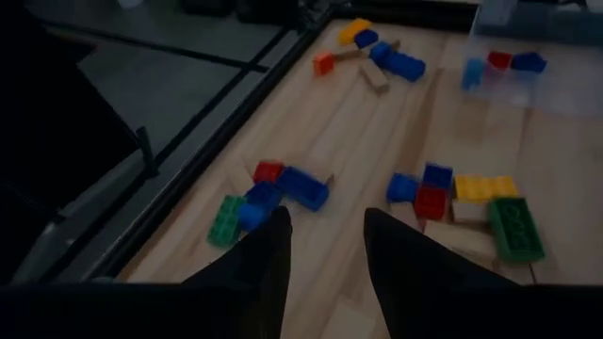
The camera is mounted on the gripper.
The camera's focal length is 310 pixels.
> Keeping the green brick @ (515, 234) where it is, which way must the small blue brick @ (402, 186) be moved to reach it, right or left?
right
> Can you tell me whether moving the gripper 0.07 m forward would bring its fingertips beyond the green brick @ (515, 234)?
no
